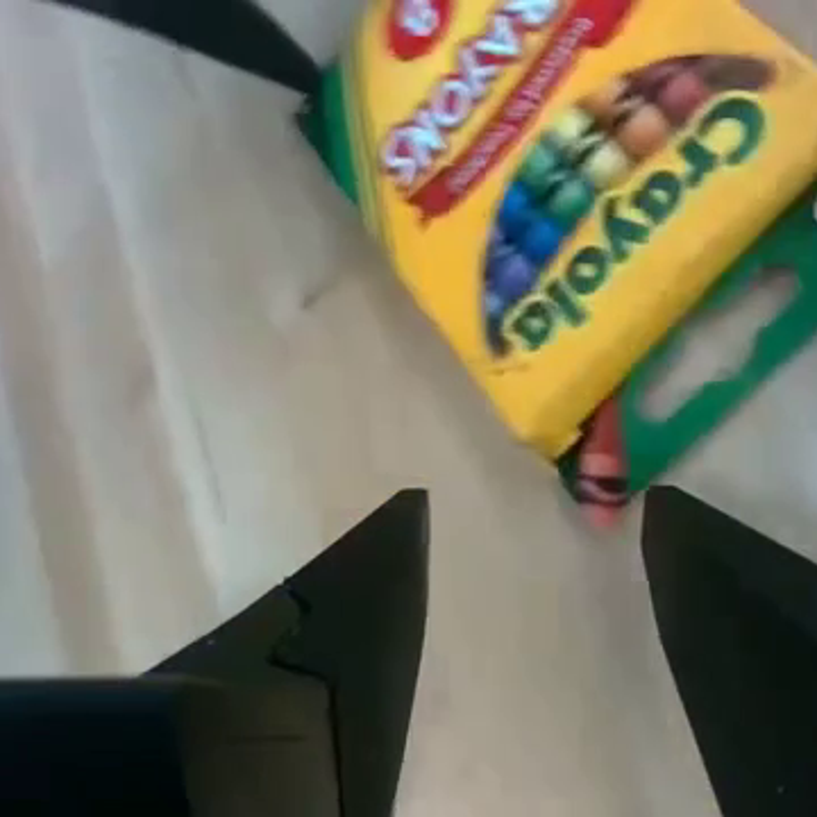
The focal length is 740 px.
Forward gap along the approach axis between gripper tips and the yellow-and-green crayon box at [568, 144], in cm? A rough figure will do. Use a full sentence.
Counting only the direction the gripper points, the yellow-and-green crayon box is ahead of the jaw tips by 4 cm.
How far must the end effector travel sideways and vertically to aim directly at the yellow-and-green crayon box, in cm? A rough figure will do. Use a full sentence.
The alignment correction needed for the yellow-and-green crayon box in the gripper frame is 0 cm right and 5 cm up.
